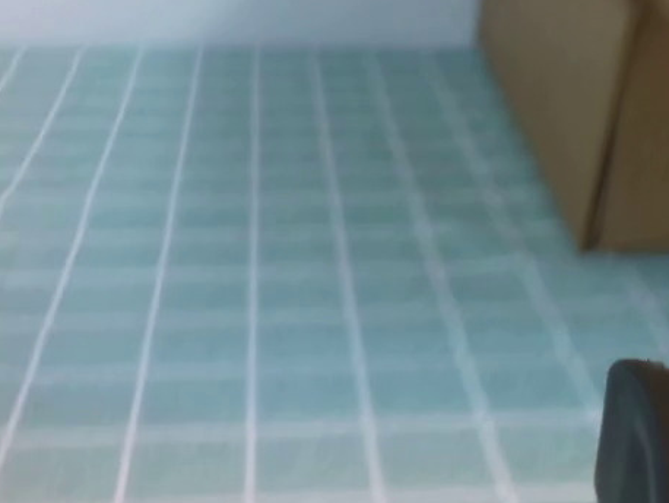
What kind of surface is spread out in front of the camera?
It is a blue-green surface marked with a grid of pale lines.
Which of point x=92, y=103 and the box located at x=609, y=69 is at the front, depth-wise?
The box located at x=609, y=69
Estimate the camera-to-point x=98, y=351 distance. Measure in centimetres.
35.0 centimeters
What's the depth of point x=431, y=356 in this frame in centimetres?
34.1 centimeters
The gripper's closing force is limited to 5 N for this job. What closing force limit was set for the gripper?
The gripper's closing force is limited to 5 N.
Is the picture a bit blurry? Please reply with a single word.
Yes
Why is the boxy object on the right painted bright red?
It isn't red; the boxy object on the right is brown.
